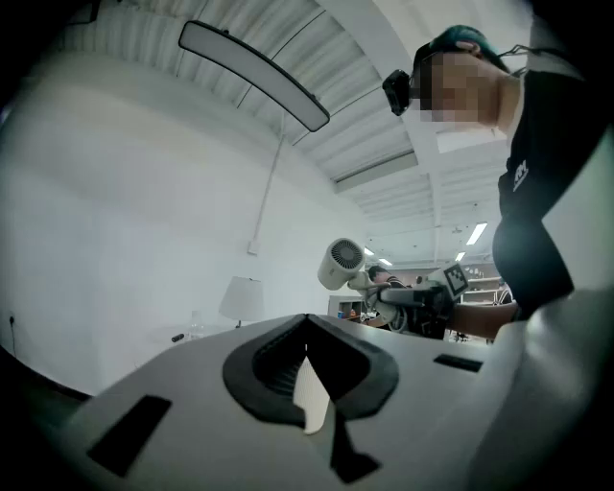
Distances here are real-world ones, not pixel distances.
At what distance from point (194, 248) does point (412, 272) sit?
548.9 centimetres

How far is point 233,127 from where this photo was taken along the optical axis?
40.64 inches

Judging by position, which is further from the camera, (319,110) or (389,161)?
(389,161)

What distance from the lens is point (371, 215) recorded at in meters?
2.758

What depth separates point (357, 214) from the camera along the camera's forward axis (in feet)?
8.095

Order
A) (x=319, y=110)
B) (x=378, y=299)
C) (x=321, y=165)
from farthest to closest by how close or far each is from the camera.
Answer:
(x=321, y=165)
(x=319, y=110)
(x=378, y=299)

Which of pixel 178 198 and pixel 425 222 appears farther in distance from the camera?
pixel 425 222

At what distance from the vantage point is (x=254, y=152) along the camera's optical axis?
117.1 cm

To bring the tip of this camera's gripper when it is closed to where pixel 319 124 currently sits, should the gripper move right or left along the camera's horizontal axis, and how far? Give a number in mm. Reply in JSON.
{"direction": "right", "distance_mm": 104}

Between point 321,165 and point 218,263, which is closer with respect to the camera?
point 218,263

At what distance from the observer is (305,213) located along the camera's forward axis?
152.3 centimetres

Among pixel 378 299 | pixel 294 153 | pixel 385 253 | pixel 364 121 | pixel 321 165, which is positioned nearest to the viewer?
pixel 378 299

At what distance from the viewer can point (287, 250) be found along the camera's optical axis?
129.0cm

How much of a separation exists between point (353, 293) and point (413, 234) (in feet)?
8.042

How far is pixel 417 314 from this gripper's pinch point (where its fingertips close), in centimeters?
21.3

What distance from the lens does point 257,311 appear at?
57.7 centimetres

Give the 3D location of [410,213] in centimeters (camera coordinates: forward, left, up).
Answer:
(242.9, -204.0, 62.4)

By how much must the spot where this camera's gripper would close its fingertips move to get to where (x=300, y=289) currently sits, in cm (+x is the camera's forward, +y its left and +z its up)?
(122.4, 5.3, -36.3)

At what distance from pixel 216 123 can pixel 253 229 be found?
40.78 inches

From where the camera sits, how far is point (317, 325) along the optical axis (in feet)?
0.282

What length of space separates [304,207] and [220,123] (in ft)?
3.828

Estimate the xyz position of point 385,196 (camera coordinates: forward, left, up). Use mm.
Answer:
(2163, -1326, 821)

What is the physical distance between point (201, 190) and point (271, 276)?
836mm

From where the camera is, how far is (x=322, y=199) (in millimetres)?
1784

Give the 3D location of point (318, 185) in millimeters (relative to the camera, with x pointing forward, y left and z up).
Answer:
(1759, -160, 763)

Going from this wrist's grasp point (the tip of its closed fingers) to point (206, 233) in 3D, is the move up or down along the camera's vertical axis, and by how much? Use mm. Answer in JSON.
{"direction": "up", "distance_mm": 132}

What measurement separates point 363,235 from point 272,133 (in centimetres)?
209.1
